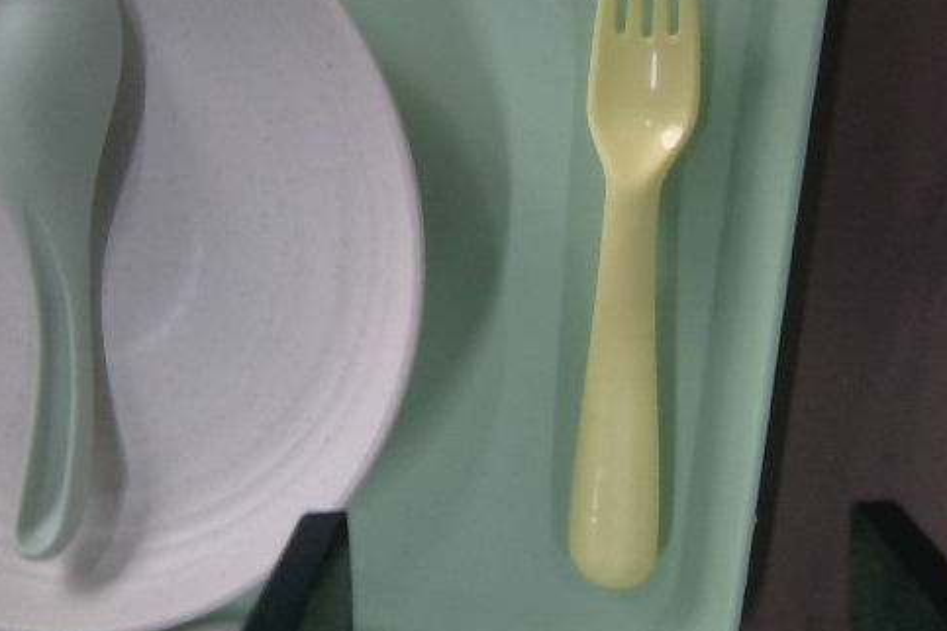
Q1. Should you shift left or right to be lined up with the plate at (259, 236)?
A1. Left.

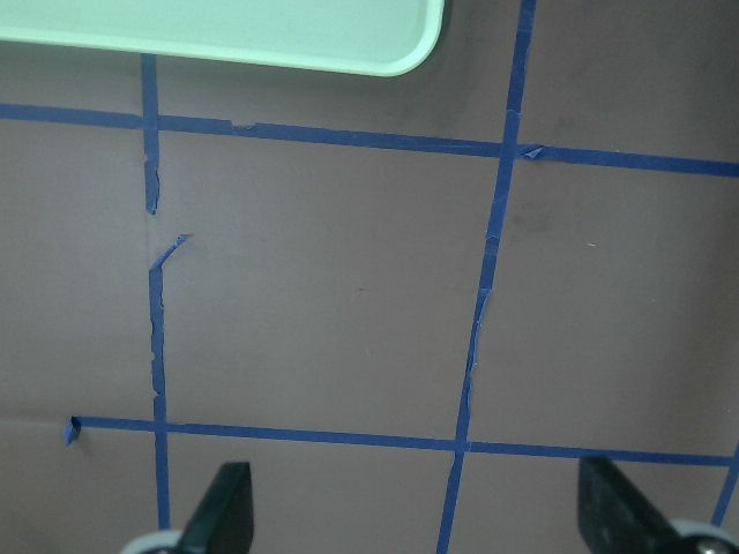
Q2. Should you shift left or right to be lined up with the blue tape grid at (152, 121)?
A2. Left.

